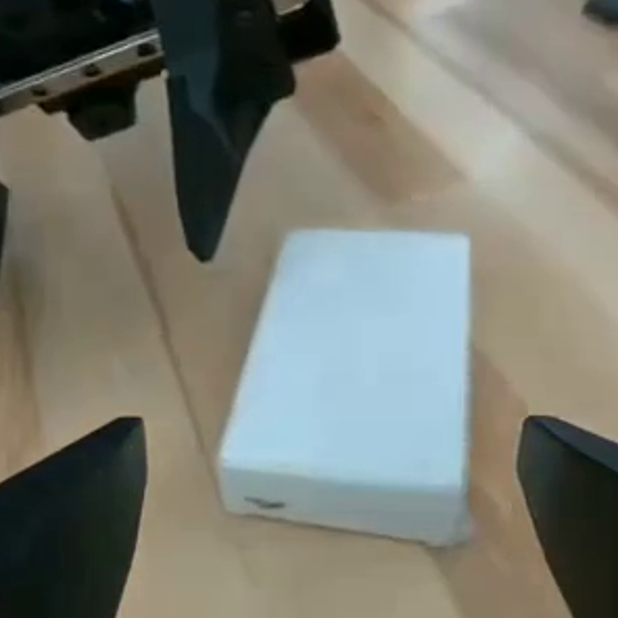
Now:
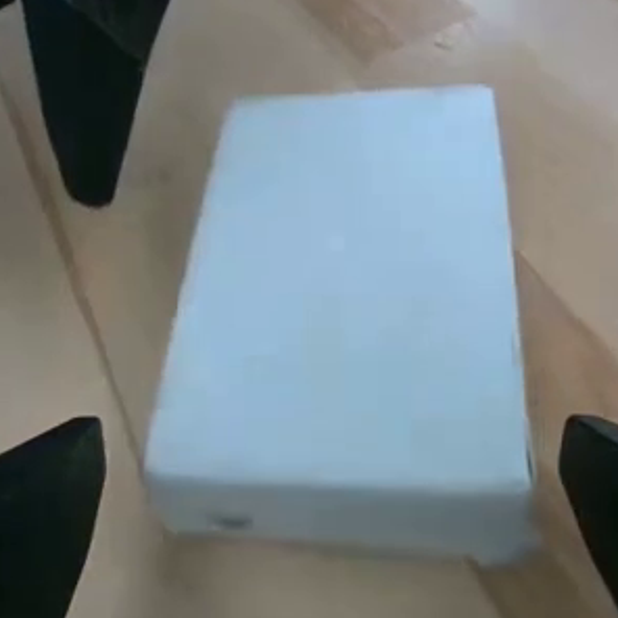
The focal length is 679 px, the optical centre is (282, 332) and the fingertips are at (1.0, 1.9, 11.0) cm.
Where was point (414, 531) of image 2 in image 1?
[390, 517]
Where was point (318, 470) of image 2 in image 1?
[331, 470]
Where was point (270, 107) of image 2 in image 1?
[317, 234]
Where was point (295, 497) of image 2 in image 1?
[315, 488]
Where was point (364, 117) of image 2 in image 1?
[380, 245]
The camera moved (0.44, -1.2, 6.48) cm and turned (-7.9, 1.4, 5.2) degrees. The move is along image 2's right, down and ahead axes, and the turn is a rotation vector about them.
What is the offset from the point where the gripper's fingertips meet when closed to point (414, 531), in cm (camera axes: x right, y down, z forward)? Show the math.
Same point in image 1: (390, 517)
Lens distortion: small
Corrected for the turn = (390, 517) rotated by (7.9, -1.4, -5.2) degrees = (382, 410)
Shift in y = 410 - 531 = -121 px
Pixels from centre = 410 - 332 = 78 px
Depth = (focal length * move down - pixels from centre * move ahead) / shift = (679 * (-1.2) - 78 * 6.48) / (-121) = (-814.8 - 505.44) / (-121) = -1320.24 / (-121) = 10.9 cm
Right of the camera = (x - centre x) * depth / focal length = (414 - 282) * 10.9 / 679 = 2.1 cm
Down from the camera = (y - centre y) * depth / focal length = (531 - 332) * 10.9 / 679 = 3.2 cm
Offset = (right, down, depth) - fingertips = (2.1, 3.2, 10.9) - (1.0, 1.9, 11.0) = (1.1, 1.3, -0.1) cm
Between the fingers? maybe
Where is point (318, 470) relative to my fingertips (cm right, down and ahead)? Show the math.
Same point in image 1: (331, 470)
Lens distortion: small
Corrected for the turn = (331, 470) rotated by (7.9, -1.4, -5.2) degrees = (321, 370)
Shift in y = 370 - 470 = -100 px
Pixels from centre = 370 - 332 = 38 px
Depth = (focal length * move down - pixels from centre * move ahead) / shift = (679 * (-1.2) - 38 * 6.48) / (-100) = (-814.8 - 246.24) / (-100) = -1061.04 / (-100) = 10.6 cm
Right of the camera = (x - centre x) * depth / focal length = (318 - 282) * 10.6 / 679 = 0.6 cm
Down from the camera = (y - centre y) * depth / focal length = (470 - 332) * 10.6 / 679 = 2.2 cm
Offset = (right, down, depth) - fingertips = (0.6, 2.2, 10.6) - (1.0, 1.9, 11.0) = (-0.4, 0.3, -0.4) cm
Between the fingers? yes
